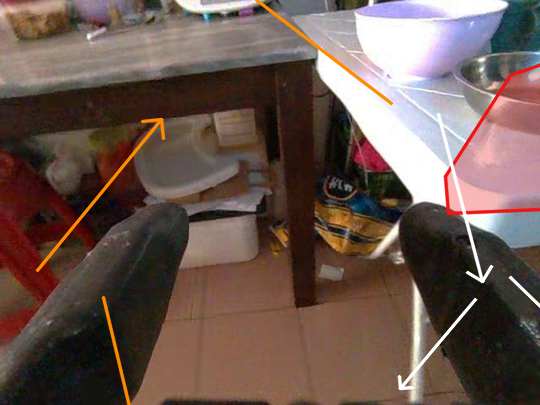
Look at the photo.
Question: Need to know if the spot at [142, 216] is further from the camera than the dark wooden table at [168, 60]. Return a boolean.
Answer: false

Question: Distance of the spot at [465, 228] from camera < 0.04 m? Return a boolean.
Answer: false

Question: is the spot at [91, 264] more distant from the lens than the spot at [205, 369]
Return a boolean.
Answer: false

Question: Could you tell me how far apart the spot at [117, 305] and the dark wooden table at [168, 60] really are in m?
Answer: Straight line: 0.553 m.

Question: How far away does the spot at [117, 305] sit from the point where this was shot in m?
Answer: About 0.061 m.

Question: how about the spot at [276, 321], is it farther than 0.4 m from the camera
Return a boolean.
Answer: true

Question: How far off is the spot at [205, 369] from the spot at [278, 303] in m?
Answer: They're about 0.251 m apart.

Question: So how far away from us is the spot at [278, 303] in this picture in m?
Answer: 0.966 m.

